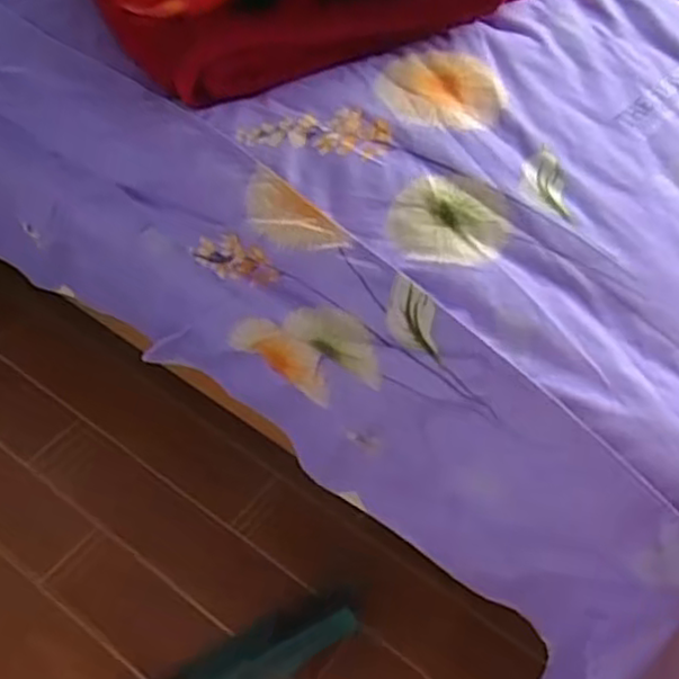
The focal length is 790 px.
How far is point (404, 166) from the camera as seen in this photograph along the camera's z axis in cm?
88.6

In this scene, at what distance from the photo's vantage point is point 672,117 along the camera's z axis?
0.953m

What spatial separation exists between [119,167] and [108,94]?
10.6cm

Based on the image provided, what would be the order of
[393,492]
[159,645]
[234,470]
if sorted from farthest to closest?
[234,470]
[159,645]
[393,492]

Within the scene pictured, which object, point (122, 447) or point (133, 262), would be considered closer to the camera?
point (133, 262)

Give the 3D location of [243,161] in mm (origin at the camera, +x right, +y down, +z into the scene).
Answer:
(-106, -199, 904)

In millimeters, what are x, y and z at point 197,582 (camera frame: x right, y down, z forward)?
(-216, 373, 1215)

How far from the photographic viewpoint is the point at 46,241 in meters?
1.140

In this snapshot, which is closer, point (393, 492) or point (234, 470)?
point (393, 492)

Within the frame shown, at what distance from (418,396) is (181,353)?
37.8 centimetres

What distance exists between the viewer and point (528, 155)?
0.888 metres

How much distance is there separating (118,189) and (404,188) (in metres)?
0.363

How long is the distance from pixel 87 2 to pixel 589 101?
0.695 m

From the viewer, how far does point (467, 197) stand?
85.0cm

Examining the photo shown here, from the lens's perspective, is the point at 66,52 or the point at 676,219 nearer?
the point at 676,219

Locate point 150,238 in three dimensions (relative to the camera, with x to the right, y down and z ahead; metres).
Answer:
(-0.230, -0.123, 0.988)

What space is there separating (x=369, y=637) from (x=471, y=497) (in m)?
0.439

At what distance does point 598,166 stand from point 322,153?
1.015 feet

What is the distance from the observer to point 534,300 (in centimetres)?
77.6

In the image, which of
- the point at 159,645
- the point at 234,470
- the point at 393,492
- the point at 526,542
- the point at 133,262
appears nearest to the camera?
the point at 526,542

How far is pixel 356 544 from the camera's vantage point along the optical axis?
4.016 feet

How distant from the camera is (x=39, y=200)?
1103 millimetres

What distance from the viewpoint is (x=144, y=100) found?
0.981 metres
